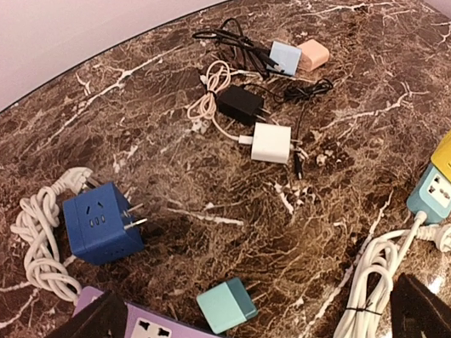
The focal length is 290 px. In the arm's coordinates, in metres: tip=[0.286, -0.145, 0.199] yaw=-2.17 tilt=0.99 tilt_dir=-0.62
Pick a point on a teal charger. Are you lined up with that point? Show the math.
Teal charger: pixel (227, 306)
Where the gripper would land if lowered straight down: (241, 316)
Gap right in the image ≈ -0.011 m
Gap up in the image ≈ 0.009 m
Image right, in the arm's axes = (cos(yaw), sin(yaw)) = (cos(-2.17), sin(-2.17)) = (-0.564, -0.826)
Image up, in the arm's axes = (-sin(yaw), cos(yaw)) = (0.826, -0.564)
Move = gap right × image right + gap up × image up = -0.011 × (-0.564, -0.826) + 0.009 × (0.826, -0.564) = (0.014, 0.004) m
Target = tip + move = (0.286, -0.145) + (0.014, 0.004) = (0.300, -0.141) m
Distance to move = √(0.014² + 0.004²) = 0.015 m
Lined up (within 0.02 m)? 0.015 < 0.02, so yes
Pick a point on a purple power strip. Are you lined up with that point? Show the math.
Purple power strip: pixel (154, 335)
Where the gripper would land if lowered straight down: (241, 316)
Gap right in the image ≈ -0.077 m
Gap up in the image ≈ -0.022 m
Image right, in the arm's axes = (cos(yaw), sin(yaw)) = (cos(-2.17), sin(-2.17)) = (-0.564, -0.826)
Image up, in the arm's axes = (-sin(yaw), cos(yaw)) = (0.826, -0.564)
Move = gap right × image right + gap up × image up = -0.077 × (-0.564, -0.826) + (-0.022) × (0.826, -0.564) = (0.025, 0.076) m
Target = tip + move = (0.286, -0.145) + (0.025, 0.076) = (0.311, -0.069) m
Distance to move = √(0.025² + 0.076²) = 0.080 m
Lined up (within 0.02 m)? 0.080 ≥ 0.02, so no
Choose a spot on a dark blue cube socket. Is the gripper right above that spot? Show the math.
Dark blue cube socket: pixel (97, 216)
Where the gripper would land if lowered straight down: (241, 316)
Gap right in the image ≈ -0.133 m
Gap up in the image ≈ 0.079 m
Image right, in the arm's axes = (cos(yaw), sin(yaw)) = (cos(-2.17), sin(-2.17)) = (-0.564, -0.826)
Image up, in the arm's axes = (-sin(yaw), cos(yaw)) = (0.826, -0.564)
Move = gap right × image right + gap up × image up = -0.133 × (-0.564, -0.826) + 0.079 × (0.826, -0.564) = (0.140, 0.065) m
Target = tip + move = (0.286, -0.145) + (0.140, 0.065) = (0.426, -0.080) m
Distance to move = √(0.140² + 0.065²) = 0.154 m
Lined up (within 0.02 m)? 0.154 ≥ 0.02, so no
